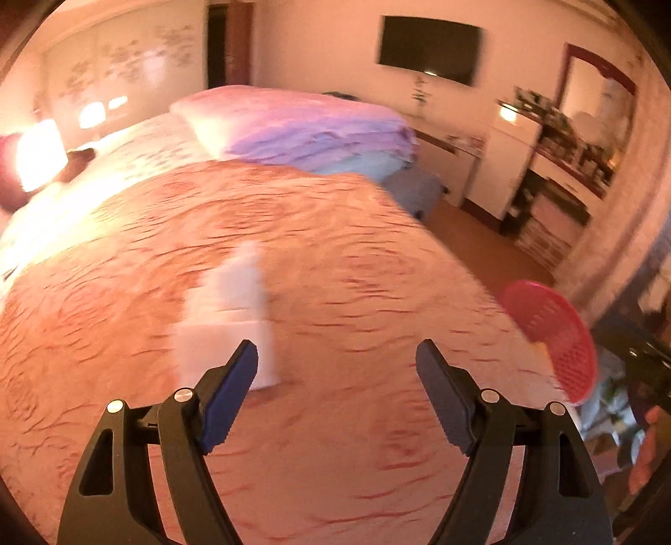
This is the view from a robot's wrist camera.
> Point (x=537, y=214) closer than point (x=236, y=390)?
No.
> How far back from the lens is point (x=282, y=289), in cm? Answer in a sentence.
Along the camera's viewing axis, point (x=282, y=289) is 20.7 centimeters out.
> In this picture, how far from the camera is point (x=474, y=377), in cm? Answer in a sentence.
Point (x=474, y=377) sits 16.8 centimeters from the camera.
> Point (x=344, y=177) vs point (x=305, y=398), which is nearer the lens? Answer in a sentence.
For point (x=344, y=177) versus point (x=305, y=398), closer to the camera is point (x=305, y=398).
> Quick one: depth of point (x=472, y=268), in cm? Answer in a sentence.
Point (x=472, y=268) appears at a camera distance of 115.4 centimeters.
